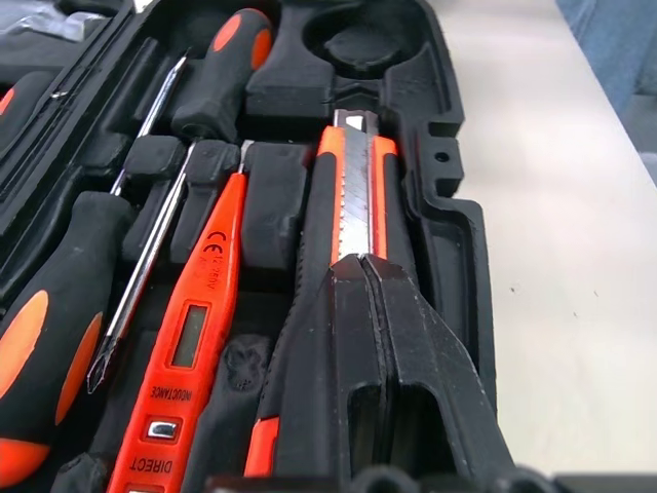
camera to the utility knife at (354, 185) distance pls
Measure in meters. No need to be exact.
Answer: 0.13 m, roughly.
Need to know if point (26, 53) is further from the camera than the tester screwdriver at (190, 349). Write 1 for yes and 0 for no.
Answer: 1
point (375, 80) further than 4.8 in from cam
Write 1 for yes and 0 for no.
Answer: 1
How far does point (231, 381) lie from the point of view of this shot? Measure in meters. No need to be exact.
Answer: It's 0.10 m away.
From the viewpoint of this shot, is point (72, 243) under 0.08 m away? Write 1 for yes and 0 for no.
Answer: 0
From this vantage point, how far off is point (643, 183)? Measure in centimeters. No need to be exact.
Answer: Somewhere near 16 cm.
